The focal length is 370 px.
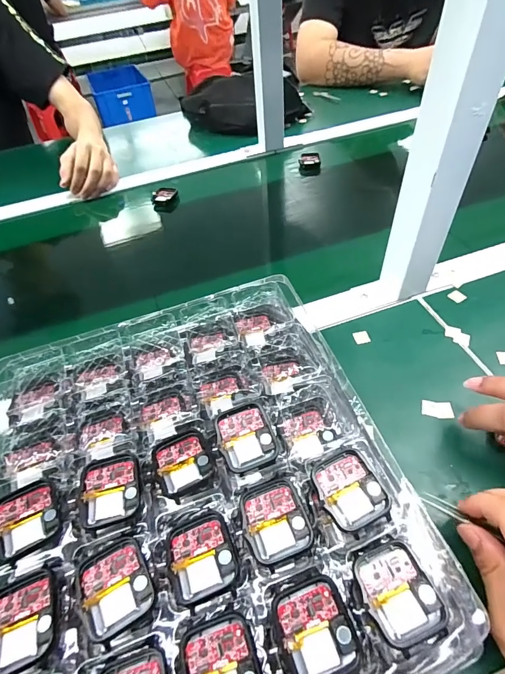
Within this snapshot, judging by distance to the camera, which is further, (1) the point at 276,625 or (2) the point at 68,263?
(2) the point at 68,263

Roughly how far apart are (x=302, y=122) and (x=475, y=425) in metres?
0.751

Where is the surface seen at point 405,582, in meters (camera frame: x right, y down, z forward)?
(0.084, 0.134, 0.200)

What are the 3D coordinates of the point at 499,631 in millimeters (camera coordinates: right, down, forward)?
(145, 173, 216)

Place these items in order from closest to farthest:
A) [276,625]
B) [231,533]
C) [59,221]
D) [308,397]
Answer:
[276,625], [231,533], [308,397], [59,221]

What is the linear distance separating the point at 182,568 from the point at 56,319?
4.101 ft

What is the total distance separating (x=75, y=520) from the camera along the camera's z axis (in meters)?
0.230

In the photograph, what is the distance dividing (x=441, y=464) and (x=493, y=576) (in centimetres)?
9.4

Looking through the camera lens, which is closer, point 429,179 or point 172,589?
point 172,589

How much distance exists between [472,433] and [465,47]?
0.987ft

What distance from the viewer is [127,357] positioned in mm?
318

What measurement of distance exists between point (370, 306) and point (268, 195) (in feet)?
1.471

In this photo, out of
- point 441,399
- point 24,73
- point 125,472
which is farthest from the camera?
point 24,73

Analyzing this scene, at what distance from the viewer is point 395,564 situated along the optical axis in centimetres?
20.6

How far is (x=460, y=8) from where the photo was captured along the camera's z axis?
25.0 centimetres

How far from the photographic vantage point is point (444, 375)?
370 mm

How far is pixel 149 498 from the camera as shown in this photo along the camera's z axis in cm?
23.5

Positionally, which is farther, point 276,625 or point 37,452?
point 37,452

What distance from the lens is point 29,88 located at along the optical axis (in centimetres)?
85.3

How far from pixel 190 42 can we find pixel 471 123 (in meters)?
2.517

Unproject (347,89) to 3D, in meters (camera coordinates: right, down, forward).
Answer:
(0.231, -0.603, 0.896)

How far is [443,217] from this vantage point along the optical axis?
0.363 metres

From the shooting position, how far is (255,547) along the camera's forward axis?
21.5 cm
